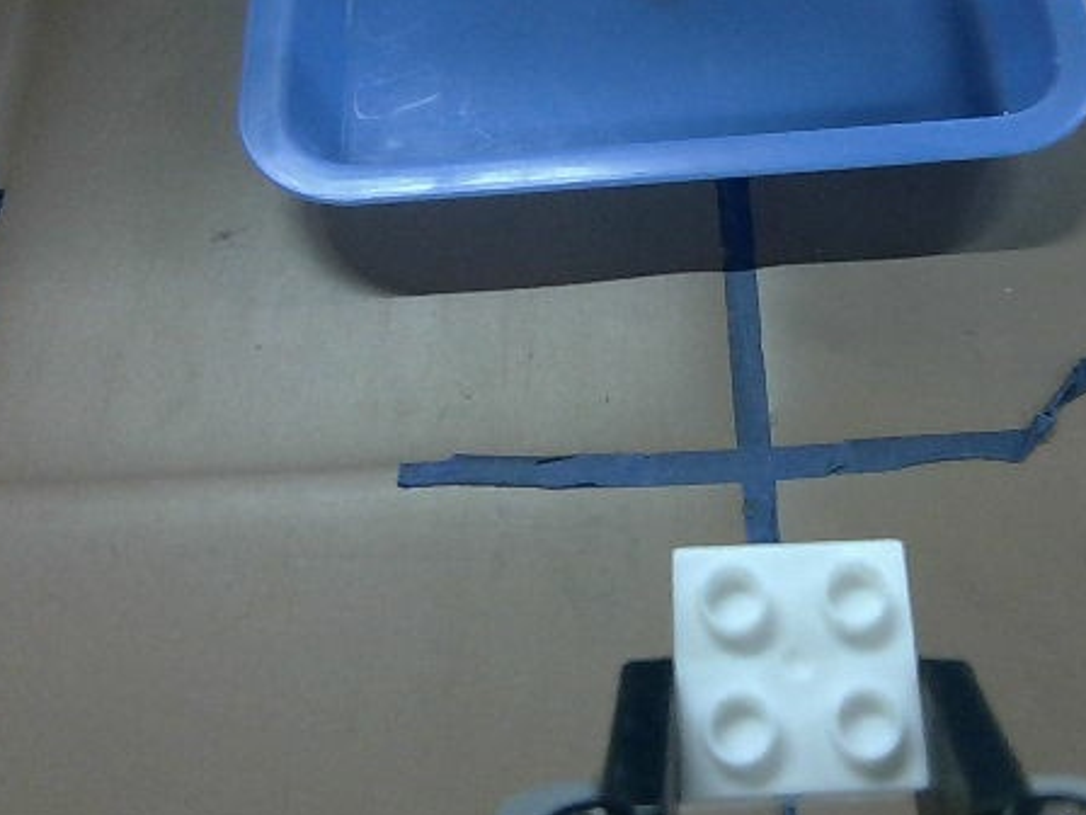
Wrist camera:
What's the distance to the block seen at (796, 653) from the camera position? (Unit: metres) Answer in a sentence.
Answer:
Seen from the camera, the block seen at (796, 653) lies at a depth of 0.146 metres.
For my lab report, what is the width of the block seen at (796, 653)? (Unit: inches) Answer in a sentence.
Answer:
The estimated width of the block seen at (796, 653) is 1.2 inches.
